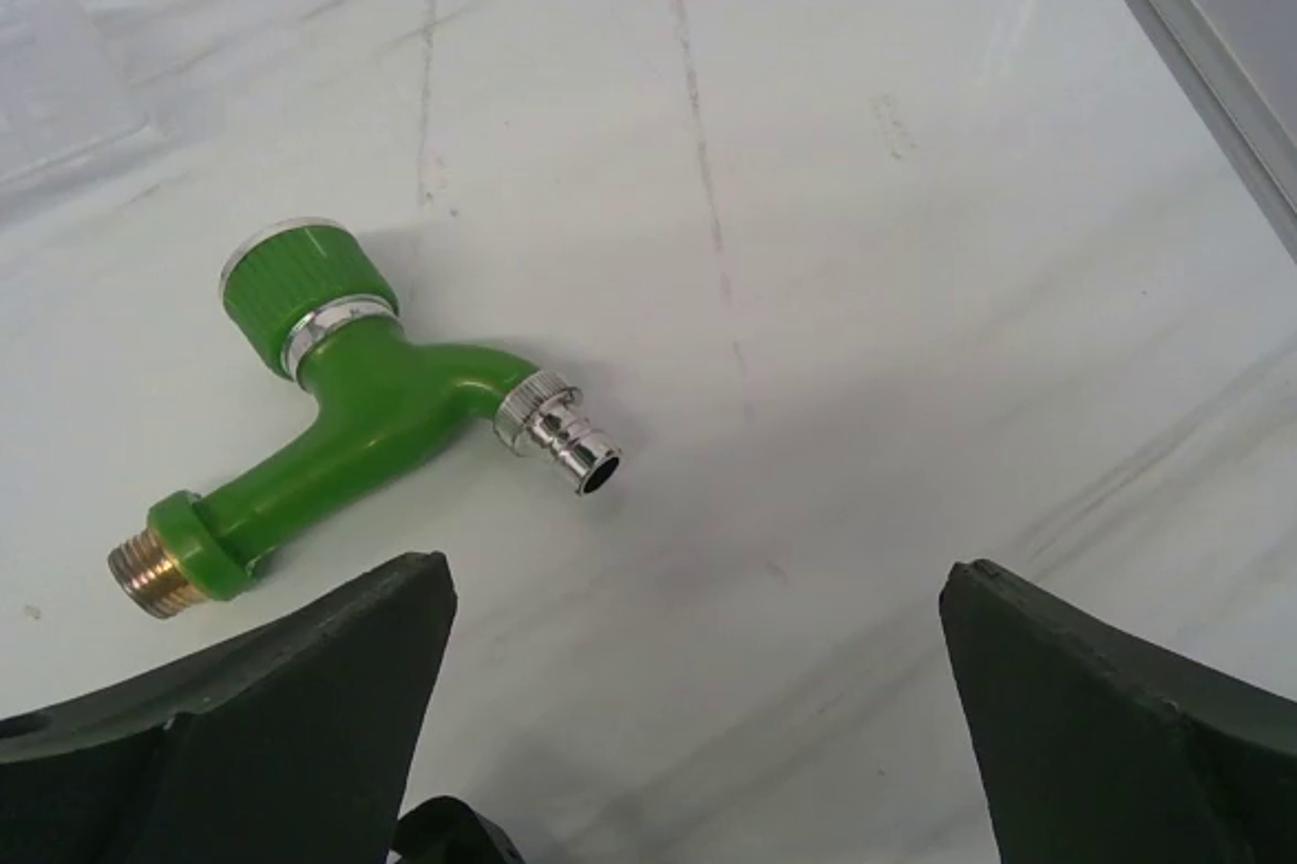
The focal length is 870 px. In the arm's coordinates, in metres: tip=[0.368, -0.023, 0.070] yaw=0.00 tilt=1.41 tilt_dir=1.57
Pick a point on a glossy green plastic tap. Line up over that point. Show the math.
Glossy green plastic tap: pixel (365, 434)
Spot straight below the gripper: (688, 683)
Offset right in the picture ≈ -0.078 m
Offset up in the picture ≈ 0.053 m
Picture right, in the arm's axes = (cos(yaw), sin(yaw)) = (cos(0.00), sin(0.00)) = (1.000, 0.000)
Picture up, in the arm's axes = (-sin(yaw), cos(yaw)) = (0.000, 1.000)
Move = offset right · picture right + offset up · picture up = -0.078 · (1.000, 0.000) + 0.053 · (0.000, 1.000) = (-0.078, 0.053) m
New position = tip + move = (0.368, -0.023) + (-0.078, 0.053) = (0.290, 0.030) m
Length of the move = √((-0.078)² + 0.053²) = 0.094 m
Lined up to begin with (within 0.02 m)? 0.094 ≥ 0.02, so no
